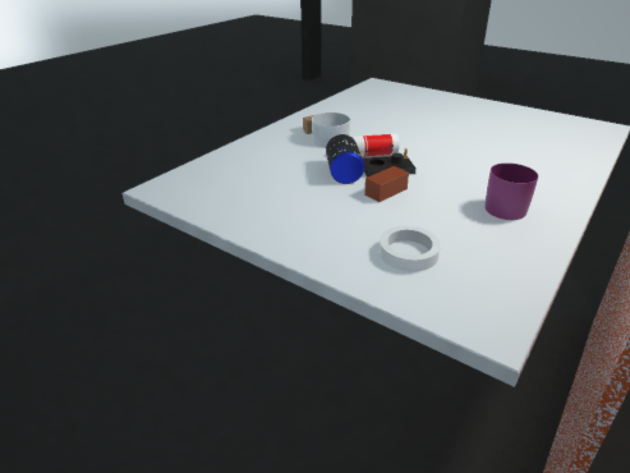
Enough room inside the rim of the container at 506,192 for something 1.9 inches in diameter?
Yes
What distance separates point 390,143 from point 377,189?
8.6 inches
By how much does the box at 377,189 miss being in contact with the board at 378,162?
1.2 inches
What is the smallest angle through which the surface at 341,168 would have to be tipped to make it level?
90 degrees
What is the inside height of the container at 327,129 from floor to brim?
2.3 inches
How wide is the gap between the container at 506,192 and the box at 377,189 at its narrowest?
6.2 inches
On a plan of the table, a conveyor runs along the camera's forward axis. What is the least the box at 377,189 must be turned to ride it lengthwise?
50 degrees
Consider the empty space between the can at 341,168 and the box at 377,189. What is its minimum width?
1.5 inches
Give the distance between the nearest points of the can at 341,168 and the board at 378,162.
0.5 inches
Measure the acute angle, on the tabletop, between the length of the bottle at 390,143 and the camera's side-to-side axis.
9 degrees
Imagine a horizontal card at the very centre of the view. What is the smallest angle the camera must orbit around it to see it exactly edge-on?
34 degrees
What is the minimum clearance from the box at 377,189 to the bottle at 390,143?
4.8 inches
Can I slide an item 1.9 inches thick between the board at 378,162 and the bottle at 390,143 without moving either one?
No
